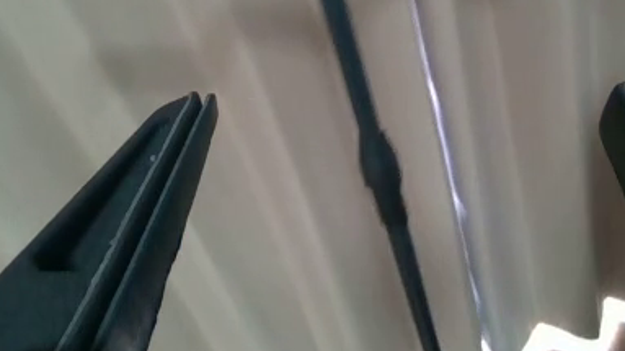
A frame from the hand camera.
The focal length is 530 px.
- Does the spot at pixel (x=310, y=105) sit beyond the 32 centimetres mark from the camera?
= yes
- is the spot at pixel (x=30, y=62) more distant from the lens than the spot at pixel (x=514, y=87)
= no
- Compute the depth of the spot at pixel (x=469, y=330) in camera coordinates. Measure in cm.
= 89.3
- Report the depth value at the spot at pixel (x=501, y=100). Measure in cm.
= 64.9
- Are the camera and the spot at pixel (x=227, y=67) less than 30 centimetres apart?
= no
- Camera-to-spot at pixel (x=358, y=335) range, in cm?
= 87.5
